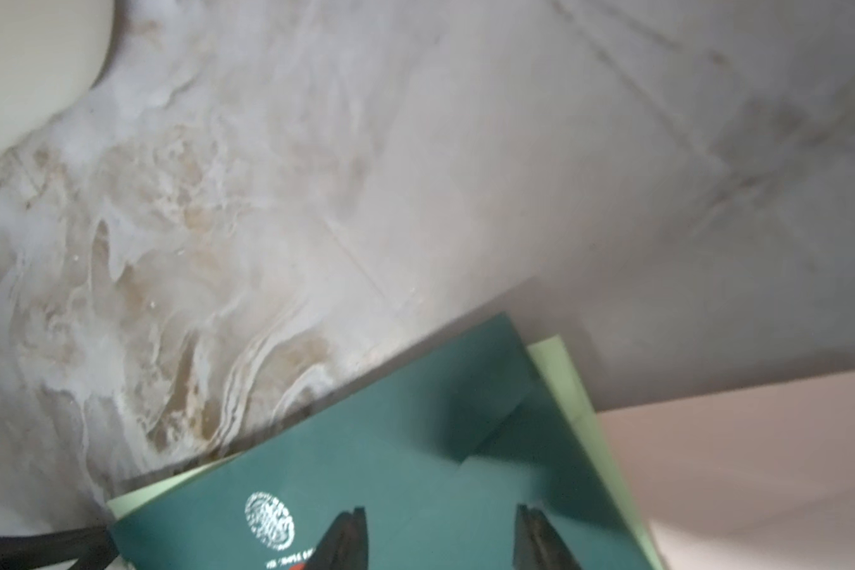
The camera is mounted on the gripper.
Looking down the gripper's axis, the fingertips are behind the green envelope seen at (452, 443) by 1.9 cm.
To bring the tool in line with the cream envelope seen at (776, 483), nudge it right.
